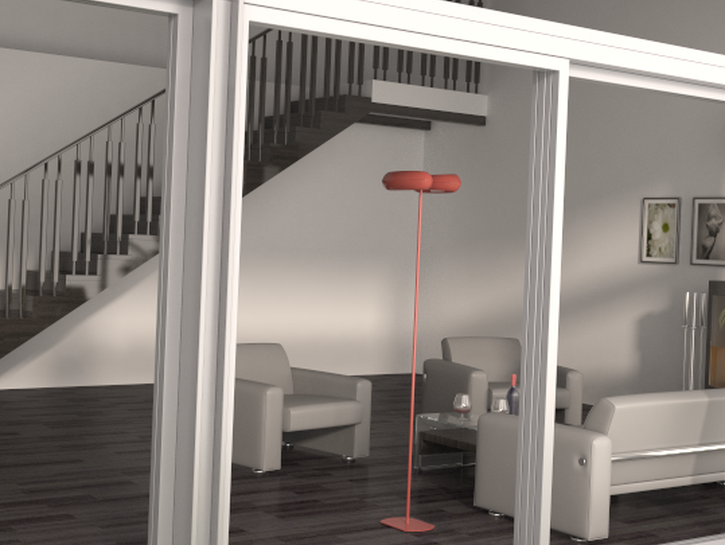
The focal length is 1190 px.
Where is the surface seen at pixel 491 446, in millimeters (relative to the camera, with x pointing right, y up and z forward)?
(682, -918, 6367)

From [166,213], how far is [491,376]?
224 inches

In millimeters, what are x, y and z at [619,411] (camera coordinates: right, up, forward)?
(1262, -680, 5931)

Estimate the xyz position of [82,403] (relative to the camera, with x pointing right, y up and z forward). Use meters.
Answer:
(-2.32, -1.08, 9.84)

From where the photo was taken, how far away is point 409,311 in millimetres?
13194

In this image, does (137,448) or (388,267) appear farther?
(388,267)

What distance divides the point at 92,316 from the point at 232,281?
7.29 metres

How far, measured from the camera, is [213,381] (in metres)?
3.98

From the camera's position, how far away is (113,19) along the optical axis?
12.0 m

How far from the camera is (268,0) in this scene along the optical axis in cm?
404

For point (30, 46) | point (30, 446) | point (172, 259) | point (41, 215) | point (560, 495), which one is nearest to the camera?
point (172, 259)

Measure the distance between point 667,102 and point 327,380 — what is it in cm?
451

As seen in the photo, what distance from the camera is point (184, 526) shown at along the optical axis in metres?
3.94

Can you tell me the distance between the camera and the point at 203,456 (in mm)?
3977

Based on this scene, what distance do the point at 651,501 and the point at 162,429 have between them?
3901 mm

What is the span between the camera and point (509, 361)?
30.9ft

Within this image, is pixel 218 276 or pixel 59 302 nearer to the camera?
pixel 218 276

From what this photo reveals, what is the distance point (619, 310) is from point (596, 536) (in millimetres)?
5314

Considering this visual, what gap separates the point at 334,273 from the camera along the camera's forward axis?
41.2 feet

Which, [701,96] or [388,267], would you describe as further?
[388,267]

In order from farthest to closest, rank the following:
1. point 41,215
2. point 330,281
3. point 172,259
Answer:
point 330,281 → point 41,215 → point 172,259

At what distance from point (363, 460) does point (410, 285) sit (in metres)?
5.49

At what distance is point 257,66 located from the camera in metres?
13.0
